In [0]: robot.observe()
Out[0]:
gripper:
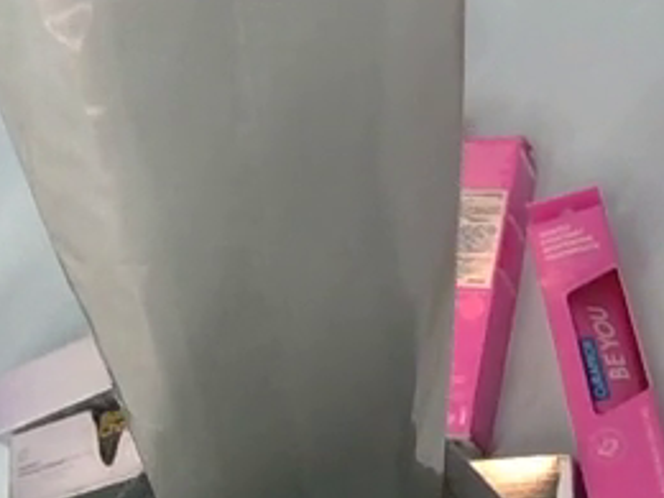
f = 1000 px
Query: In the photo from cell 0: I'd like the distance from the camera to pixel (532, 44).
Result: About 577 mm
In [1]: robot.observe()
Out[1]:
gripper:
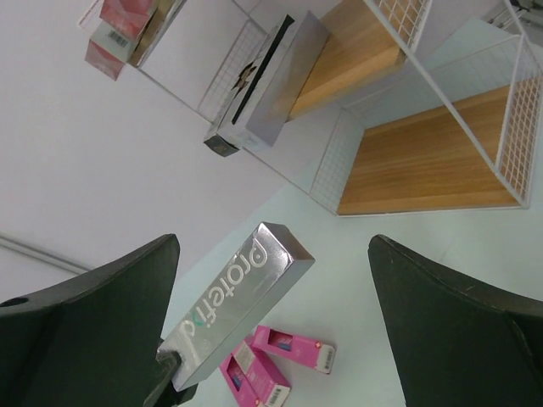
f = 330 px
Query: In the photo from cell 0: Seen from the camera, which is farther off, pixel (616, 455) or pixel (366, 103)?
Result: Pixel (616, 455)
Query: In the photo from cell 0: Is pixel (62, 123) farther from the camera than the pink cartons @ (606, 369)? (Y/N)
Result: N
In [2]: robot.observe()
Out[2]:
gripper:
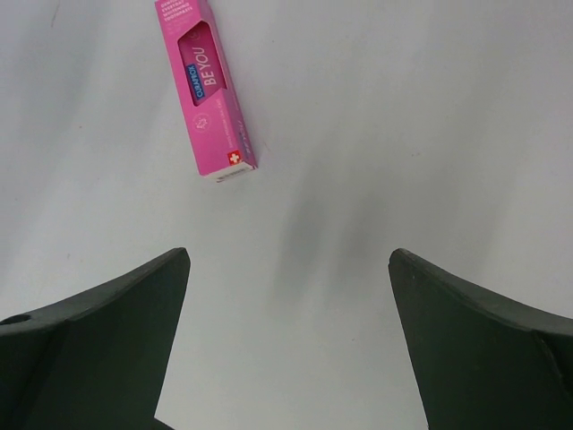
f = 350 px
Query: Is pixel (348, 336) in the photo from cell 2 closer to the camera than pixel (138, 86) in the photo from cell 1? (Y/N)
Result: Y
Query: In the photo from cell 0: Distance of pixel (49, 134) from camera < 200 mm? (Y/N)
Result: Y
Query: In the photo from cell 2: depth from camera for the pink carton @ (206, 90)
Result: About 281 mm
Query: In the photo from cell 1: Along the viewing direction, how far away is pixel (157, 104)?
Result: About 673 mm
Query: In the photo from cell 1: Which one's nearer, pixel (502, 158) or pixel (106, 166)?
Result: Pixel (502, 158)
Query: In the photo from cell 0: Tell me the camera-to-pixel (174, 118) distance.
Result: About 71 mm
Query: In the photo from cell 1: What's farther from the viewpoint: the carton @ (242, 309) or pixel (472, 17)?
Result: Pixel (472, 17)
